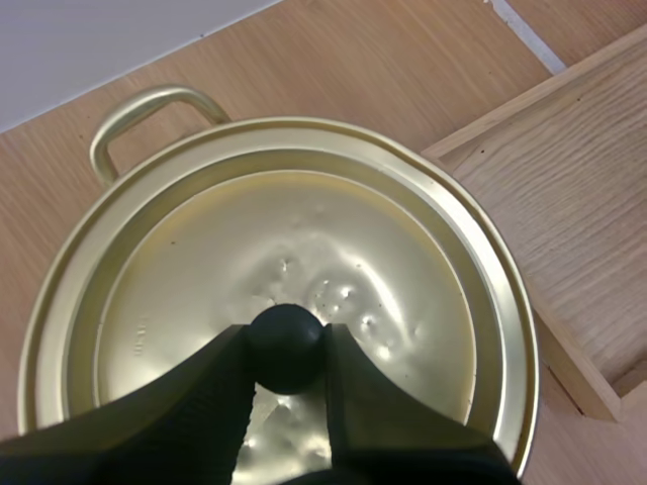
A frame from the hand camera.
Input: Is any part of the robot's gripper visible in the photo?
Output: Yes, the dark gripper is visible at the bottom of the photo.
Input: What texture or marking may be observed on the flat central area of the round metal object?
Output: The central area is shiny and marked by a number of small dents.
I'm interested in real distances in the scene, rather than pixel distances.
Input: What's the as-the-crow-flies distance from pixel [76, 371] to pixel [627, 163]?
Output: My estimate is 295 millimeters.
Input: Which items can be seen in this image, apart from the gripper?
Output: Gold-coloured metal pot with a lid, wooden tray, wooden surface
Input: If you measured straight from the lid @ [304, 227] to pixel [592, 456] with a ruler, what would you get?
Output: Straight line: 187 millimeters.
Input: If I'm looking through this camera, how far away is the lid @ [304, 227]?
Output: The depth is 143 millimeters.
